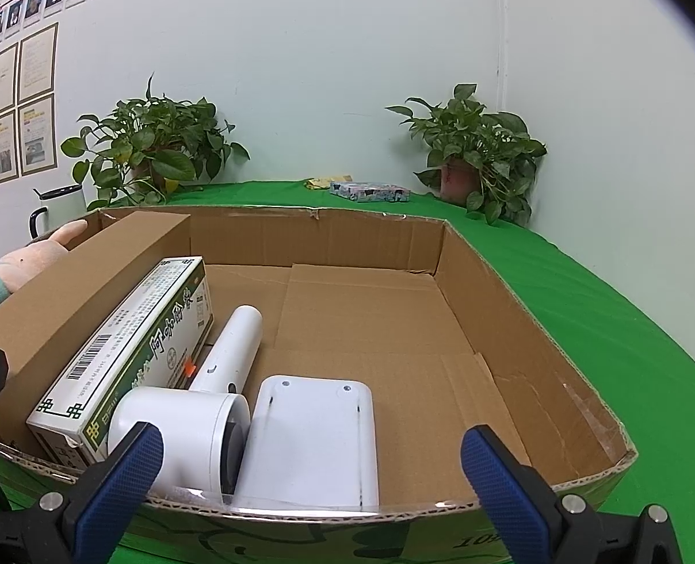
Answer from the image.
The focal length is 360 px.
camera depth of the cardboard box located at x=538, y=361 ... 214 mm
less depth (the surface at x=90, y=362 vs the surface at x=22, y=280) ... the surface at x=90, y=362
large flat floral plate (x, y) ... not in frame
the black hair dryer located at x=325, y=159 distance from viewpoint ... not in this picture
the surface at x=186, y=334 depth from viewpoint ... 234 mm
